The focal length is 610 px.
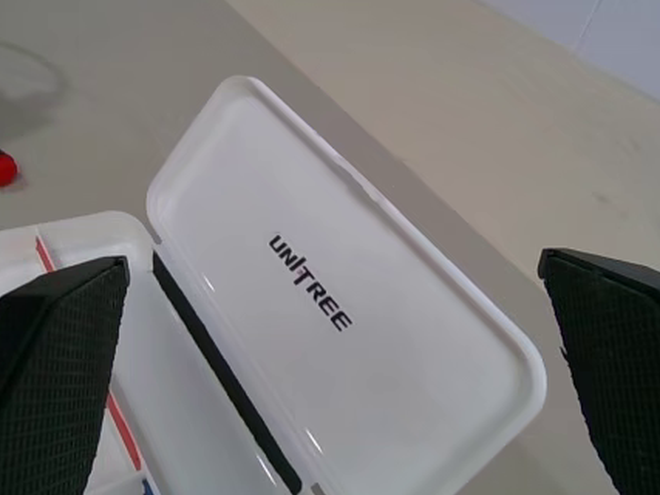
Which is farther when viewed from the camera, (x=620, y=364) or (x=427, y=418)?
(x=427, y=418)

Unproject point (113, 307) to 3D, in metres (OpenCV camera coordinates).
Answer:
(-0.035, 0.010, 0.096)

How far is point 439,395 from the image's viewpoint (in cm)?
20.5

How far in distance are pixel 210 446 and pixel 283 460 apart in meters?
0.029

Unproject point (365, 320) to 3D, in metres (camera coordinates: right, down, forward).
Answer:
(0.013, 0.027, 0.226)

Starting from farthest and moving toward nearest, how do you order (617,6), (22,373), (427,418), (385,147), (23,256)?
(617,6), (385,147), (23,256), (427,418), (22,373)

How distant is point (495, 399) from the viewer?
19.5cm

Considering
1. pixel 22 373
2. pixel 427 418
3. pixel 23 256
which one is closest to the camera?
pixel 22 373

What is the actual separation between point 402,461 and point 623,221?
0.341 metres

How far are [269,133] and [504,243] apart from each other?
0.209m

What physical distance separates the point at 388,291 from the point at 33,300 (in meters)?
0.161

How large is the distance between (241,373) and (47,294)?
181 mm

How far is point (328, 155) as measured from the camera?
0.815ft

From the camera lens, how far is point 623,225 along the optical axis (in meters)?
0.467

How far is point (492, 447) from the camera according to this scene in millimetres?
194

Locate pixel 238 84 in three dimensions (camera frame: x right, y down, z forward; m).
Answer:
(-0.043, -0.076, 0.281)

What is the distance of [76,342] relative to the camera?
7.7 cm

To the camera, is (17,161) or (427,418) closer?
(427,418)

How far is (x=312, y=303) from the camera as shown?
23.9 centimetres

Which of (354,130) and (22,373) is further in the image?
(354,130)

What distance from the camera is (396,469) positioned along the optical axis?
208 millimetres

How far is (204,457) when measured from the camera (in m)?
0.234

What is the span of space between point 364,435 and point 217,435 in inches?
2.47
